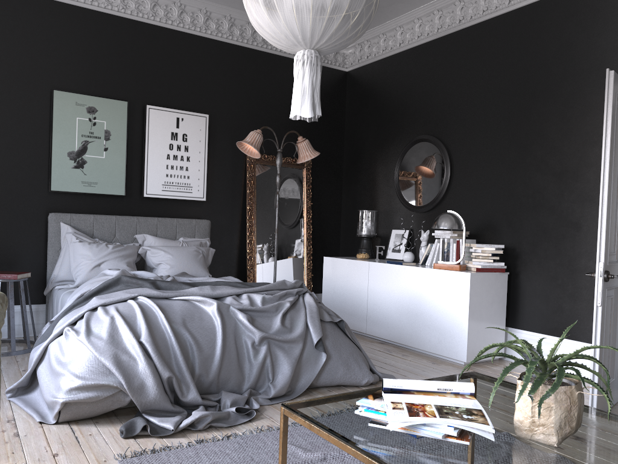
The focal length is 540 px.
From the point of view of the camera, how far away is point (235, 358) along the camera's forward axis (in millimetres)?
3769

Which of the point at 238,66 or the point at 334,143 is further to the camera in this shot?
the point at 334,143

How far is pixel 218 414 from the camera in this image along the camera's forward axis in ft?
10.7

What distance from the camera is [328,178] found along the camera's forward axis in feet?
25.0

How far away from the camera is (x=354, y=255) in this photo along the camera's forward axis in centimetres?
749

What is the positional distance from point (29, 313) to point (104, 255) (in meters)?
1.12

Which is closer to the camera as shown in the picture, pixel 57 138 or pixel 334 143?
pixel 57 138

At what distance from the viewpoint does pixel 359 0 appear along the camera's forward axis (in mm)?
2819

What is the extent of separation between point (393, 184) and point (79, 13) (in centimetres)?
409

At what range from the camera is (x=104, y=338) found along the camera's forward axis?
3.39 m

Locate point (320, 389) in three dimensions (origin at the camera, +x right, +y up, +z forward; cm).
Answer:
(9, -113, 411)

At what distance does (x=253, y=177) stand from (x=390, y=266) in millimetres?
2201

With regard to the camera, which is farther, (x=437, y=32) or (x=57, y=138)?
(x=437, y=32)

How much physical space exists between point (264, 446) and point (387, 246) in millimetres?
4273

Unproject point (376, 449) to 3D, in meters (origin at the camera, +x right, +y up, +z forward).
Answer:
(0.21, -0.63, 1.62)

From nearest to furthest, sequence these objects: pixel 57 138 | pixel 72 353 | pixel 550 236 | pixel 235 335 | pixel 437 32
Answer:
pixel 72 353
pixel 235 335
pixel 550 236
pixel 57 138
pixel 437 32

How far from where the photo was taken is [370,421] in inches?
69.4

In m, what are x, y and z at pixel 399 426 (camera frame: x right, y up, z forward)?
(0.28, -0.57, 1.65)

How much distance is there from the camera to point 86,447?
2894mm

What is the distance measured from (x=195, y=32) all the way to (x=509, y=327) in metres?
4.89

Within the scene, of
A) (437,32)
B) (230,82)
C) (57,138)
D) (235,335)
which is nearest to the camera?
(235,335)

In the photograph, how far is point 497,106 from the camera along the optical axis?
5.54m

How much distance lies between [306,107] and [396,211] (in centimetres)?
397
